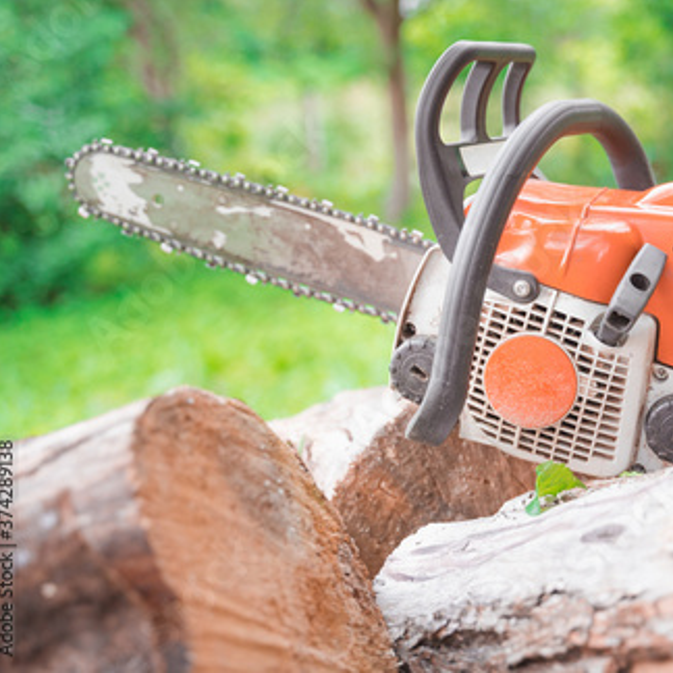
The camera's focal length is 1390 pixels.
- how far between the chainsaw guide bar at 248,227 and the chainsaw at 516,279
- Approx. 11.4 inches
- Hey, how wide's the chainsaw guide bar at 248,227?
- Approx. 2.9 inches
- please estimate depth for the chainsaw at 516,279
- Approx. 38.7 inches
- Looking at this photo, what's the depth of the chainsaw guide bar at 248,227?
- Approx. 45.8 inches
